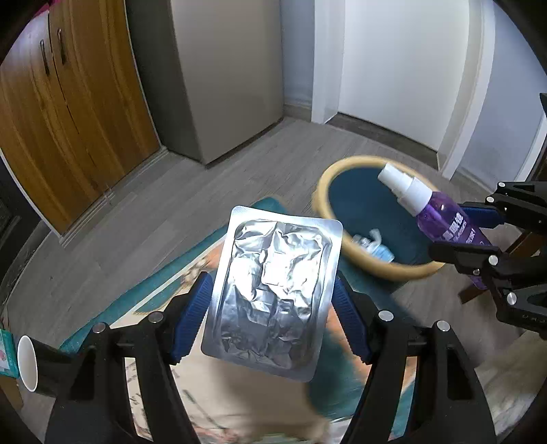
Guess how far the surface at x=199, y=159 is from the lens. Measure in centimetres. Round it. 78cm
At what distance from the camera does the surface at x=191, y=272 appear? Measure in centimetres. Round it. 27cm
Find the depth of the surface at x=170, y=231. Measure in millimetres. 616mm
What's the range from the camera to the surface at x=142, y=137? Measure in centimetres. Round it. 69cm
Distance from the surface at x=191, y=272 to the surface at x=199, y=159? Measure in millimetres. 623mm
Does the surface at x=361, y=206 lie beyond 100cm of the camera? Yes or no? no
